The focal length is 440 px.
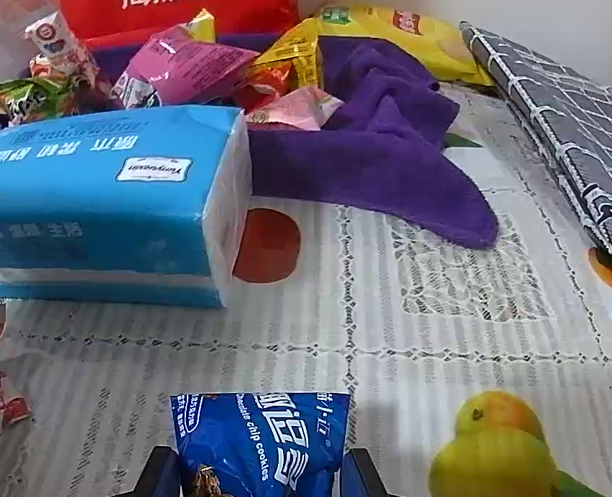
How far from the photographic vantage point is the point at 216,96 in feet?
0.864

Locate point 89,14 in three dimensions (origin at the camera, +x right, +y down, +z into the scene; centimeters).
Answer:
(-19.9, -24.6, 35.9)

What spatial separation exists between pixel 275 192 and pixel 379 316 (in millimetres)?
95

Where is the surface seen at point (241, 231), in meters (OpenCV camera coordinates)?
(-0.031, -0.008, 0.213)

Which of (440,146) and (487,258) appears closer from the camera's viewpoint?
(487,258)

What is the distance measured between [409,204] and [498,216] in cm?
5.8

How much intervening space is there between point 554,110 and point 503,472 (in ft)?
0.847

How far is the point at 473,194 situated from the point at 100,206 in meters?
0.177

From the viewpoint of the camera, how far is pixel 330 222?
22.7 cm

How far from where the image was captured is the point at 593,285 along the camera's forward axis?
203 millimetres

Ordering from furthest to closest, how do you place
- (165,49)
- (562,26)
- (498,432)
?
(562,26) → (165,49) → (498,432)

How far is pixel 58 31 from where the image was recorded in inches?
9.35

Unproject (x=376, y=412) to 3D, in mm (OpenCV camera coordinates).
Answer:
(26, 58, 151)

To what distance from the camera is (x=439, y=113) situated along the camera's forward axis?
0.272 metres

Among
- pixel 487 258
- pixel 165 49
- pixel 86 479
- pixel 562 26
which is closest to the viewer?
pixel 86 479

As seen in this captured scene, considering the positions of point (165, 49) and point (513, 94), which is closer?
point (165, 49)

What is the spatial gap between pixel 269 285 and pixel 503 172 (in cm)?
18.2

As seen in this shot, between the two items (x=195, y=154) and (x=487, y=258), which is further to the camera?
(x=487, y=258)

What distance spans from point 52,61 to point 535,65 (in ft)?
1.491

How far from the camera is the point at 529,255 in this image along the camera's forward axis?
21.7 centimetres

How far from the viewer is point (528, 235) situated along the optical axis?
0.750 ft

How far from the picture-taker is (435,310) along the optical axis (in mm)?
187

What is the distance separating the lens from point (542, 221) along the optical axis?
0.785 ft
